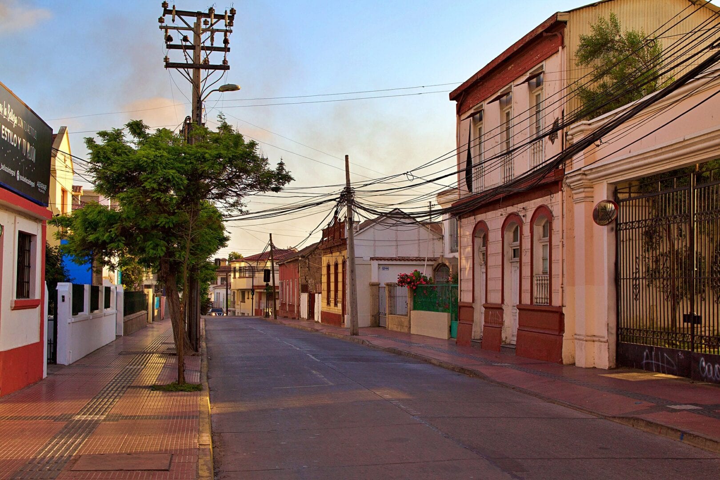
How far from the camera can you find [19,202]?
11.6 metres

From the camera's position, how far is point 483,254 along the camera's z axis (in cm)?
2192

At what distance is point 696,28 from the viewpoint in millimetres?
18469

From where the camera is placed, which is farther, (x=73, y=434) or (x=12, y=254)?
(x=12, y=254)

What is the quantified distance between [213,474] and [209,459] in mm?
366

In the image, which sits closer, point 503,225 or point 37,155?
point 37,155

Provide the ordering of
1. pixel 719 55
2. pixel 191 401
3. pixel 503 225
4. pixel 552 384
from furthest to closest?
pixel 503 225, pixel 552 384, pixel 191 401, pixel 719 55

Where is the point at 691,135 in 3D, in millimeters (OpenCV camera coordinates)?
(5947, -1868, 12367)

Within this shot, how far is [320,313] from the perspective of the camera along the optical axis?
4684cm

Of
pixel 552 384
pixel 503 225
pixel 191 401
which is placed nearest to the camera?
pixel 191 401

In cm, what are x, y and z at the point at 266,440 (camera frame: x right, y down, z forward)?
(-117, 250, 860)

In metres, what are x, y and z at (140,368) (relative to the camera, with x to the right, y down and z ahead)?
(-5.09, 2.97, 16.00)

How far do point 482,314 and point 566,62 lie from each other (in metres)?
8.50

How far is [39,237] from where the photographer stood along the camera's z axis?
1340cm

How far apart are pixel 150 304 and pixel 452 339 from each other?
25.2 meters

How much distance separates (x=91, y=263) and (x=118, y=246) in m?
1.80

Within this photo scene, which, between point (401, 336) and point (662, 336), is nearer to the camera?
point (662, 336)

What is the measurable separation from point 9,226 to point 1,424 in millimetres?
4077

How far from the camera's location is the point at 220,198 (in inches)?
685

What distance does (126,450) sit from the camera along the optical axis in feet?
24.7

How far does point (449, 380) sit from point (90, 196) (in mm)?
28975

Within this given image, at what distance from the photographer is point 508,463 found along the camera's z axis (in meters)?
7.37

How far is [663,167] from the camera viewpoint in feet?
44.1
